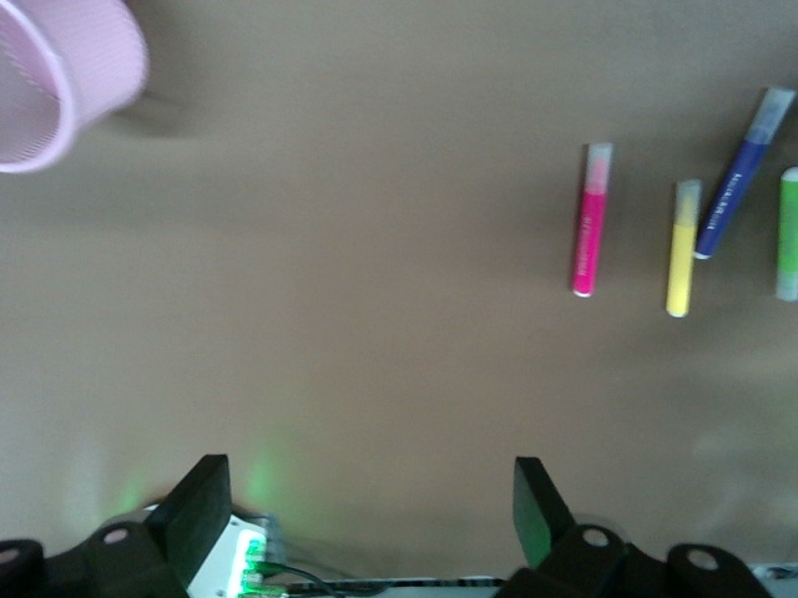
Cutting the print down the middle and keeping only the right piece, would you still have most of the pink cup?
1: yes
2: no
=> 2
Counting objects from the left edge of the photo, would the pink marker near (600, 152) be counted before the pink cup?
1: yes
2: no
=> 2
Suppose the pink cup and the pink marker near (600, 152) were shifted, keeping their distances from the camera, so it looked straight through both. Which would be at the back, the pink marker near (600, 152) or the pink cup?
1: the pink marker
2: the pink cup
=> 1
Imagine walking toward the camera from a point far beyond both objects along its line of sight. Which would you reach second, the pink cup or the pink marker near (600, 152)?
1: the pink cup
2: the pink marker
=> 1
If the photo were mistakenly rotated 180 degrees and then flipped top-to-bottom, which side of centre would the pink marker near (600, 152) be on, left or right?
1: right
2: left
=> 2
